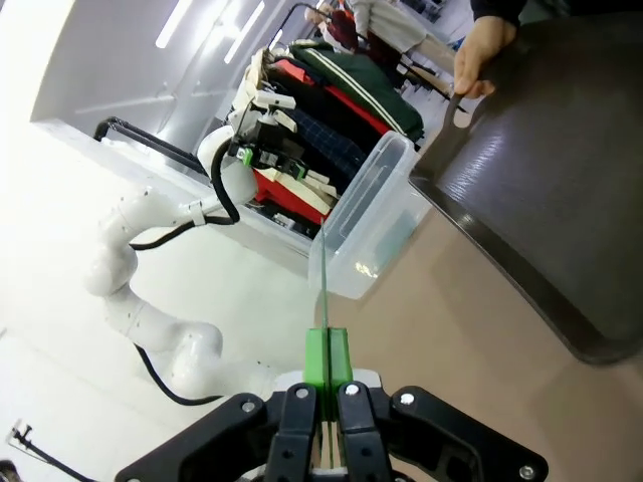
Q: Does the camera see pixel x=397, y=268 from a shorter distance than pixel x=468, y=293?
A: No.
Q: camera to pixel x=213, y=26 distance pls
Report lengths in cm. Roughly is fine.
A: 322 cm.
Q: how far away is pixel x=213, y=26 from pixel x=521, y=343
Report lengths in cm. Roughly is fine.
A: 404 cm.
Q: How far is pixel x=302, y=402 from me, looking through this camera? Report lengths in cm. Roughly is fine.
A: 10 cm.
Q: Of pixel x=385, y=51 and pixel x=521, y=343, which one is farther from the camera?
A: Pixel x=385, y=51.
Q: Pixel x=264, y=247 is how far from the camera? Report lengths in cm. Roughly is fine.
A: 185 cm.
Q: Estimate the true distance between pixel x=302, y=402 and pixel x=468, y=293. Report lengths in cm. Roughly is fine.
A: 37 cm.
Q: Using depth, how far is pixel x=385, y=51 from pixel x=397, y=268? Report lengths in cm. Roughly is fine.
A: 253 cm.
